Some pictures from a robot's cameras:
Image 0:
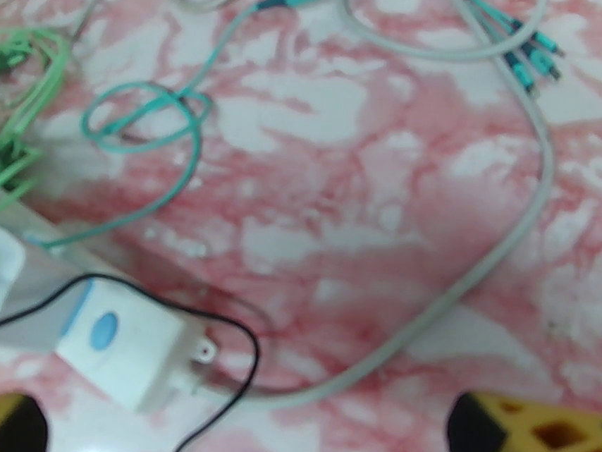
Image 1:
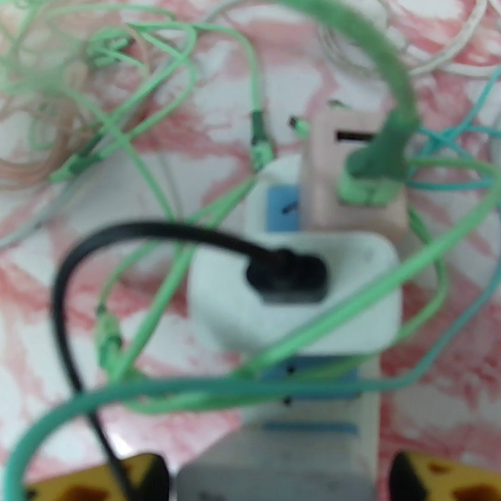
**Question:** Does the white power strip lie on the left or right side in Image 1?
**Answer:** Right

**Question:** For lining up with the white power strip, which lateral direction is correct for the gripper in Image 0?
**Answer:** Left

